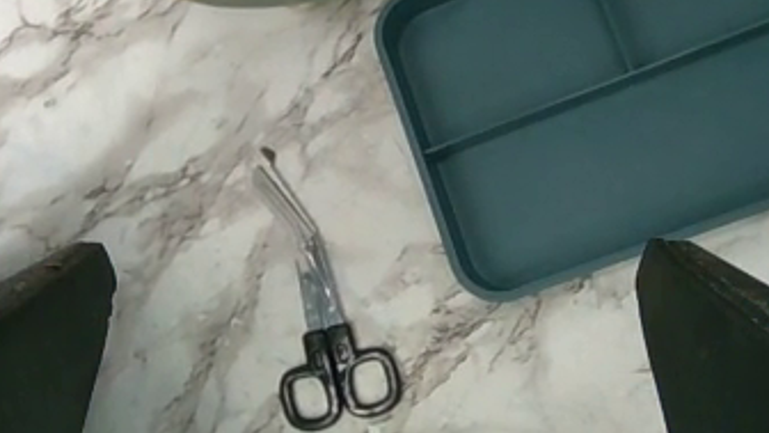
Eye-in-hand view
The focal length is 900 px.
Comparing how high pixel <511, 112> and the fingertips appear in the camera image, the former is higher.
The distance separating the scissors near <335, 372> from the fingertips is 12.5in.
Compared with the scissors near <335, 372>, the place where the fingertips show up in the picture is higher.
